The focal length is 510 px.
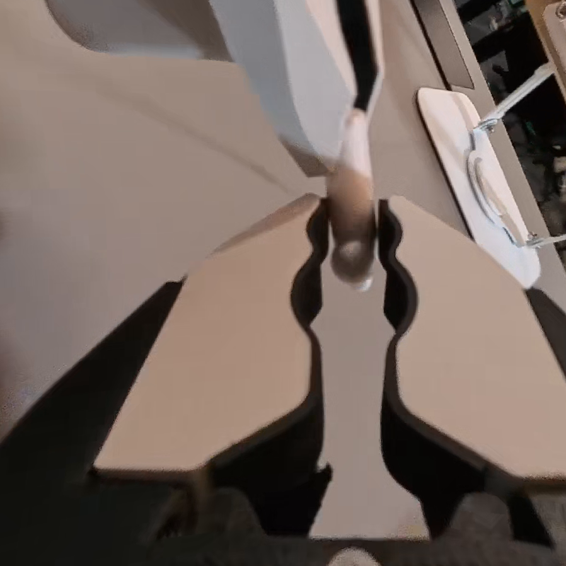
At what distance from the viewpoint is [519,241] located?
19.80 inches

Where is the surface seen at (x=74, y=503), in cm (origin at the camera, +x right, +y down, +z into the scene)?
(-2.4, 2.6, 6.8)

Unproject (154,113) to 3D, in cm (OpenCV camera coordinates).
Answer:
(-5.3, -7.5, 22.7)

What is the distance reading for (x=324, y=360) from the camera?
259 millimetres

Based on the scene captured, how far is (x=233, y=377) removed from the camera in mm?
81

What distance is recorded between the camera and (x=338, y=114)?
106mm

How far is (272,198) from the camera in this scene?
0.872 feet

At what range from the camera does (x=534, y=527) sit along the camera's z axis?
0.061 m

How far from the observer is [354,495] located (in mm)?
248

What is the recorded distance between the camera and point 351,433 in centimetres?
25.8

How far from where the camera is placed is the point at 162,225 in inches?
8.44

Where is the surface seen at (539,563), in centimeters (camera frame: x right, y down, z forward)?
(2.7, 2.9, 5.2)
